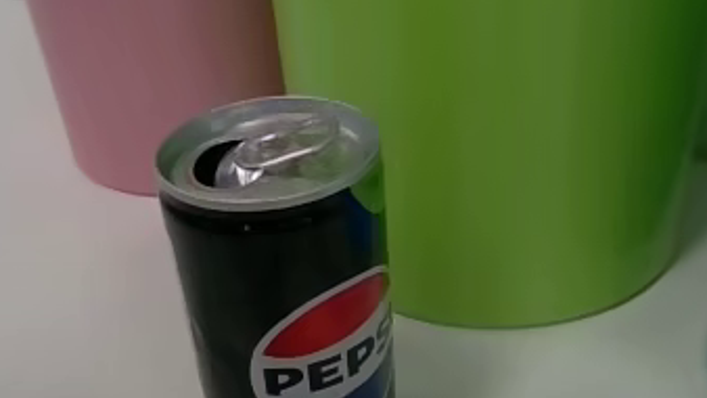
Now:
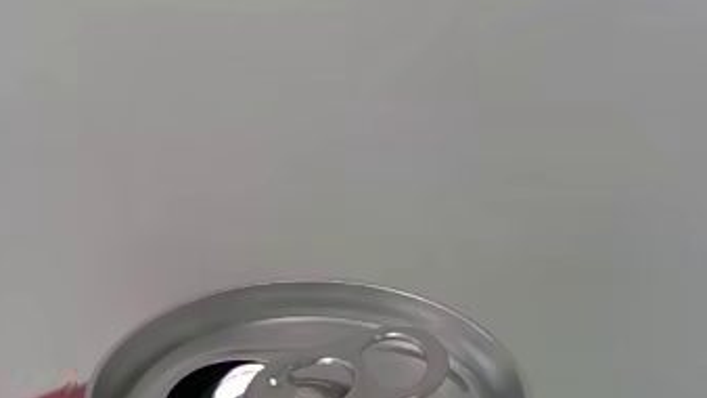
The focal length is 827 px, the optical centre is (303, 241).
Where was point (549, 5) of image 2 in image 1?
out of view
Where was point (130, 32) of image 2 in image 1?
out of view
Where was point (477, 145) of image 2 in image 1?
out of view
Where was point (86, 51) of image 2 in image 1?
out of view
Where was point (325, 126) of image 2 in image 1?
out of view
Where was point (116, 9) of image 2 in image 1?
out of view
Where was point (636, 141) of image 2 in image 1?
out of view
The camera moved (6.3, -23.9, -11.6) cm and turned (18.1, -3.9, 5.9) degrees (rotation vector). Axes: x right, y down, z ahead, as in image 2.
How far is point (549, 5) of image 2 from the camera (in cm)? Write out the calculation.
Match in image 1: out of view, so can't triangulate
Depth: about 33.1 cm
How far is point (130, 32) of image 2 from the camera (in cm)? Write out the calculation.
Match in image 1: out of view, so can't triangulate
Depth: about 50.4 cm
